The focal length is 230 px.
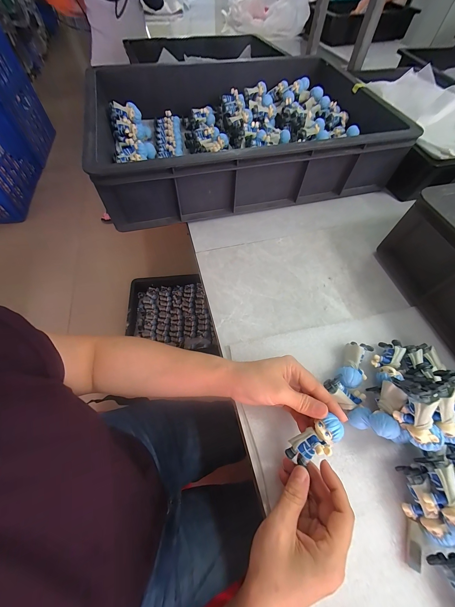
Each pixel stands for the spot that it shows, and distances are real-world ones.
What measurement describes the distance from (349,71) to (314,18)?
1.104 ft

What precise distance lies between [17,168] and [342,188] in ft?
7.329

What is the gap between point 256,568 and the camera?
0.615 ft

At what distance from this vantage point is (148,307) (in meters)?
1.159

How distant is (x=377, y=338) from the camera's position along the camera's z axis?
1.110ft

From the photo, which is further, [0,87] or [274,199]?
[0,87]

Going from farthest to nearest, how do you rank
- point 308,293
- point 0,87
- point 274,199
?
point 0,87 → point 274,199 → point 308,293

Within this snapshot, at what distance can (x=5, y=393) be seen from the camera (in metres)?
0.170

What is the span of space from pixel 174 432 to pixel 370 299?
44.0 cm

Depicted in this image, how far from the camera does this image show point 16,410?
0.563 feet

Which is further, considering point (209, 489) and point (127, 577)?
point (209, 489)

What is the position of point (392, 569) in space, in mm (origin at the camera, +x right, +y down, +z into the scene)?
(159, 256, 221)

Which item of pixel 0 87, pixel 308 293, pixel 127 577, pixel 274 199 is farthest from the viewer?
pixel 0 87

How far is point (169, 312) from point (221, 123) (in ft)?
2.631

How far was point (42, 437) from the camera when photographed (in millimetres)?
182

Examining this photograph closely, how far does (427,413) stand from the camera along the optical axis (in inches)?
8.40

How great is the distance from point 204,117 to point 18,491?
0.735 metres

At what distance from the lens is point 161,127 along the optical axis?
57.7 cm

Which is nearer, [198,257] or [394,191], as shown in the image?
[198,257]

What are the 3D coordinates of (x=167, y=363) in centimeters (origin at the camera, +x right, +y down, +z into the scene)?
(-7.3, 7.4, 28.0)

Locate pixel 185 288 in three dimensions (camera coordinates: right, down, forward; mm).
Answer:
(-222, -80, 1220)

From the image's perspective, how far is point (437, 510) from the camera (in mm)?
215

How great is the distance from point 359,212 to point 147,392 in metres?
0.529
